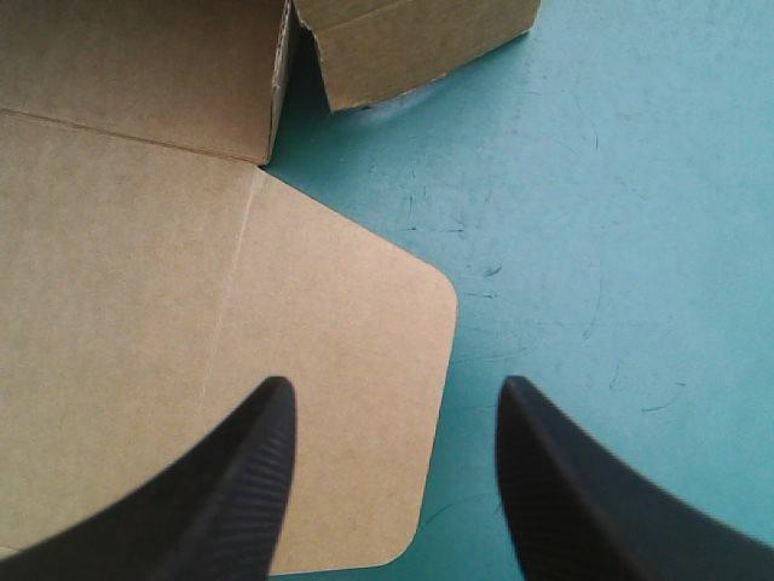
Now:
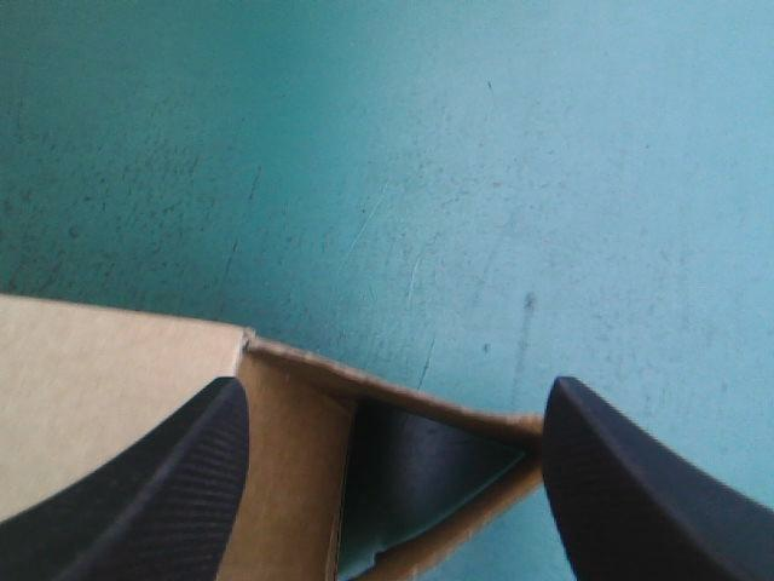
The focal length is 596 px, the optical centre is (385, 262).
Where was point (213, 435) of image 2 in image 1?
on the gripper
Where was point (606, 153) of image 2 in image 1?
out of view
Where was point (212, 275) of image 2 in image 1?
out of view
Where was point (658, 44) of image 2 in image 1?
out of view
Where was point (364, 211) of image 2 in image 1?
out of view
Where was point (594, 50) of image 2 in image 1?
out of view
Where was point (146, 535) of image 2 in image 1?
on the gripper
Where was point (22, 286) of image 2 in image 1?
out of view
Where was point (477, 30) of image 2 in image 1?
out of view
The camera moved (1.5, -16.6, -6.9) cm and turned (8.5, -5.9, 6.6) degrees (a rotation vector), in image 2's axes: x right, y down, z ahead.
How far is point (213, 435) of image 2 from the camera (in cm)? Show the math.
Same point in image 1: it moves with the camera, so can't triangulate
Depth by eye ≈ 10.0 cm
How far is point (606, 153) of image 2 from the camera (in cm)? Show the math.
Same point in image 1: out of view, so can't triangulate
Depth by eye ≈ 37.2 cm
